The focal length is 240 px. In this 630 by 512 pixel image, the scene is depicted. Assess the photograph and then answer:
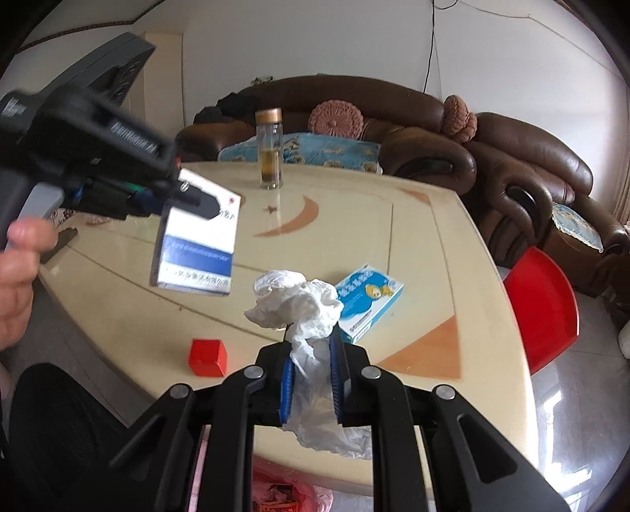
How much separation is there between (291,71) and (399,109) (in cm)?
96.8

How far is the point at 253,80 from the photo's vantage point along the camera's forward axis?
159.0cm

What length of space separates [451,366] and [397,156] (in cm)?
103.2

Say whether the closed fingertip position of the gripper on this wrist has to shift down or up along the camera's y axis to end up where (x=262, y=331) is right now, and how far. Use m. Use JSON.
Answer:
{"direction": "down", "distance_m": 0.034}

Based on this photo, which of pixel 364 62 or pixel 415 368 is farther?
pixel 364 62

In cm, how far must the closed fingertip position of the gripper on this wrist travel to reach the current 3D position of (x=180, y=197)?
11.8

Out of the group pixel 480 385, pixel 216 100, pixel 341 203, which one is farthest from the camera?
pixel 216 100

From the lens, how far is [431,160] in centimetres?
94.0

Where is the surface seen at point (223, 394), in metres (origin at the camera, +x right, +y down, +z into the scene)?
(-0.027, 0.039, 0.063)

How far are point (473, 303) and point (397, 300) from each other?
120 millimetres

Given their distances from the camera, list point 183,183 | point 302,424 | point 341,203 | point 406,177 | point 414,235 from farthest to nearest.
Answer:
point 406,177 > point 341,203 > point 414,235 > point 183,183 > point 302,424

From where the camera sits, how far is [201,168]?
800 millimetres

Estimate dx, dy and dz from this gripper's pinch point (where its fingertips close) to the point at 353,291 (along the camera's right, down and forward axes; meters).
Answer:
(0.045, -0.008, 0.144)

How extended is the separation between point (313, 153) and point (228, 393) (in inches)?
49.27

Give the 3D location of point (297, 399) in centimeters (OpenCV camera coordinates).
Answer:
(-0.6, 5.5, 8.9)

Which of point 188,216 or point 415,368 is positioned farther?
point 415,368

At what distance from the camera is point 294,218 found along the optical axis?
46.1 centimetres

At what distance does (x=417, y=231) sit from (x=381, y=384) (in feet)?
1.39

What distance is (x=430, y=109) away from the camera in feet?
4.06

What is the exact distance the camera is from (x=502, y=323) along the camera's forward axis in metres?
0.25

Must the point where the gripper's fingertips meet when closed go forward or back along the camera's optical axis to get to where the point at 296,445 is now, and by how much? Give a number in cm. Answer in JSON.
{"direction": "forward", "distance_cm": 3.0}

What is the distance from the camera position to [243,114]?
1.49 m

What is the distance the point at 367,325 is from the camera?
24.3cm

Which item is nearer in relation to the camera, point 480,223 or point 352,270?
point 352,270

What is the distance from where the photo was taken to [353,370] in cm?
7.9

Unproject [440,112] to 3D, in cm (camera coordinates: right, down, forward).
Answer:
(87.6, -105.3, 123.4)

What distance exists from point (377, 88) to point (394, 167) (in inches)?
31.70
